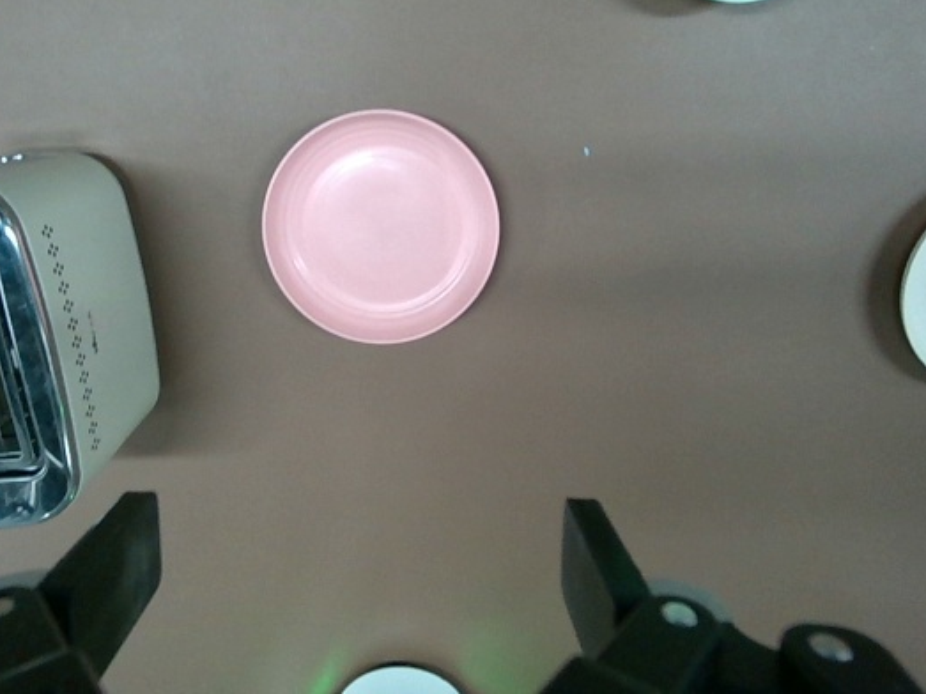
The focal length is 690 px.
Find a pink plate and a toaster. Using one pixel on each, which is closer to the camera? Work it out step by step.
Pink plate: at (383, 208), depth ≈ 59.1 cm
Toaster: at (7, 255), depth ≈ 43.3 cm
Compare the depths: 43.3 < 59.1
Answer: toaster
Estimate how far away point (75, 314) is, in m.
0.484
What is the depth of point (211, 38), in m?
0.561
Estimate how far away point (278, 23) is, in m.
0.557
